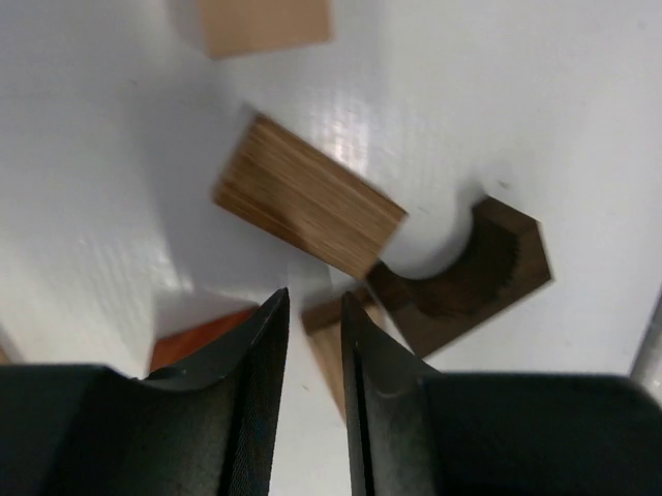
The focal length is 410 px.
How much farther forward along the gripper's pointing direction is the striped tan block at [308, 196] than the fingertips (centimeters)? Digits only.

1.2

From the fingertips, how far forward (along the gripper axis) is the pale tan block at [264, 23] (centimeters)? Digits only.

1.6

